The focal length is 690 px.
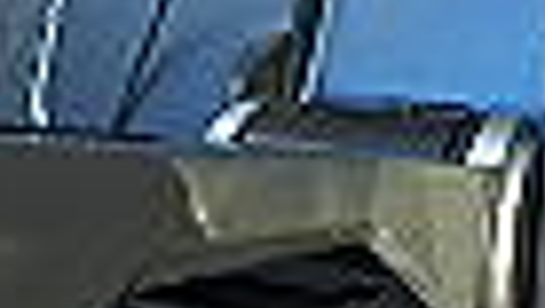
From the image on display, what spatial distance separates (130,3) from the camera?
0.571m

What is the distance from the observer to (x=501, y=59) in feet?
1.422

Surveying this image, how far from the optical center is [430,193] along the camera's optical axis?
27.5 centimetres

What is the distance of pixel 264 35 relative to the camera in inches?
19.75

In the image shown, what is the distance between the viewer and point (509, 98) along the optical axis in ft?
1.395

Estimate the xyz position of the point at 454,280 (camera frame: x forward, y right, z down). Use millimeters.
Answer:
(296, 80, 56)

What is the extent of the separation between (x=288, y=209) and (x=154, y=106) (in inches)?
14.15

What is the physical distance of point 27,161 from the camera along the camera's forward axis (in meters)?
0.129

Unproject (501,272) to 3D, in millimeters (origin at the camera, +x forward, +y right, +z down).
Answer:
(316, 109, 57)

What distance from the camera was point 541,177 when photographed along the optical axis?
13.40 inches

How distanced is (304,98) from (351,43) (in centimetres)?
5.3

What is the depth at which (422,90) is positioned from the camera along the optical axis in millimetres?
456

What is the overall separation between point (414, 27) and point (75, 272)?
0.374m

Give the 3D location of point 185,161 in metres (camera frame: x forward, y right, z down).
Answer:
(0.165, -0.019, 0.002)

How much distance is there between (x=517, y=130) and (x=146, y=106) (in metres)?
0.307

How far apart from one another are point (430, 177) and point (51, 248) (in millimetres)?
174

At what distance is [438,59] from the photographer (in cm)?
45.5
